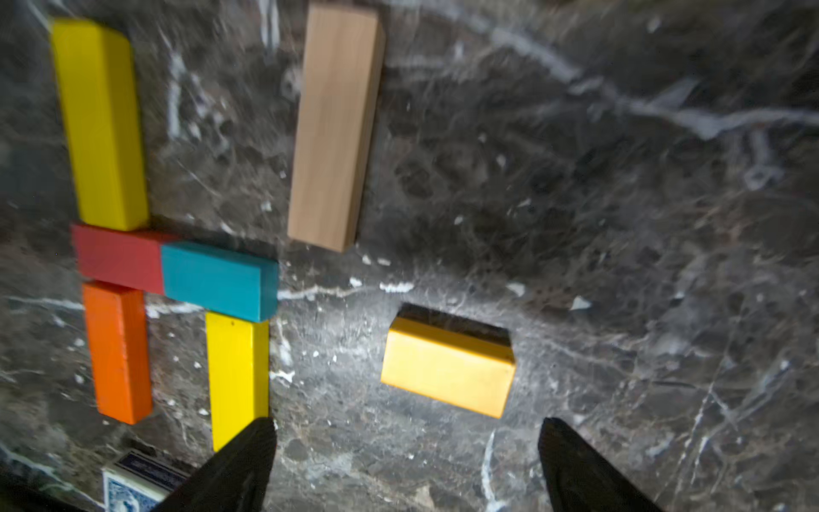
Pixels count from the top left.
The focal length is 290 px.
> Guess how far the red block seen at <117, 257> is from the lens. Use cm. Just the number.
16.2
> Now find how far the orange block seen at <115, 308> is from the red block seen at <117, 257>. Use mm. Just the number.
32
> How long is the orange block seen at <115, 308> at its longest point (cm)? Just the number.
9.2
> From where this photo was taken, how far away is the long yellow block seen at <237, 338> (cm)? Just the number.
15.8
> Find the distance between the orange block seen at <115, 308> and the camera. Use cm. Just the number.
17.2
